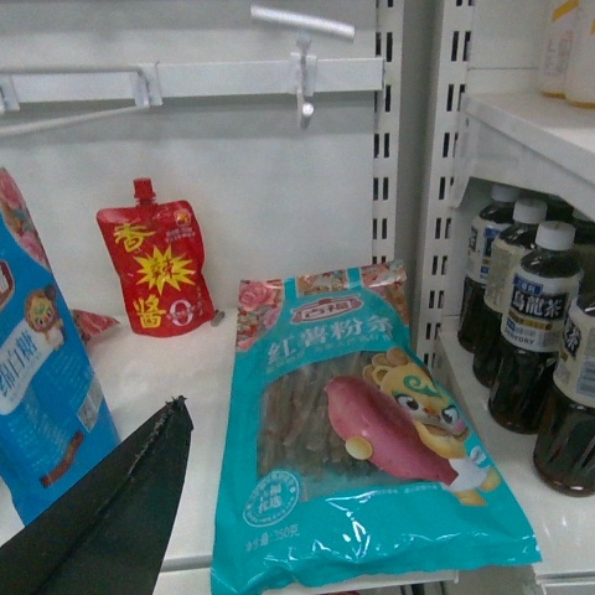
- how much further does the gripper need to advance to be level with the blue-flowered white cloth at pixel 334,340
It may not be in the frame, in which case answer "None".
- None
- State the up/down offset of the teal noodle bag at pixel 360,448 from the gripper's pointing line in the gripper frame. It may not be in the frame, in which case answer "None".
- down: 19.1cm
